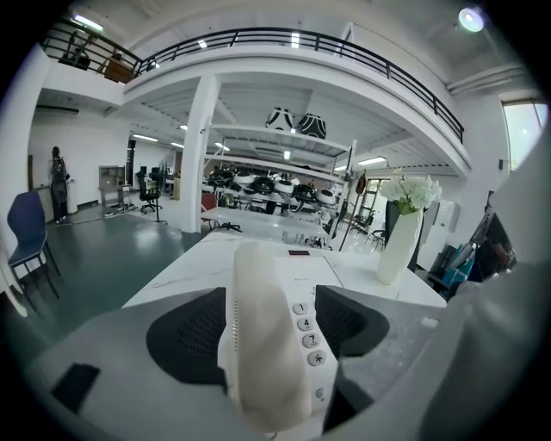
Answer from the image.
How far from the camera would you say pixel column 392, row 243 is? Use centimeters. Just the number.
25

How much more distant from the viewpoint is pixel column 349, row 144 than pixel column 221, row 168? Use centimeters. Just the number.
101

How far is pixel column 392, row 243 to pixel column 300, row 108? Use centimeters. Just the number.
301

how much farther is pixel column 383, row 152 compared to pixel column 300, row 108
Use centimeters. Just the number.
56

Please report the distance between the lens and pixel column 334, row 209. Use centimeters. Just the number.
162

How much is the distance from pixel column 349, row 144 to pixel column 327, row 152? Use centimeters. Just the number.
225

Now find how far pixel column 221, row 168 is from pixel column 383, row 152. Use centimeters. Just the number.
407

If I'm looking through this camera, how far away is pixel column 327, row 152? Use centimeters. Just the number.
175

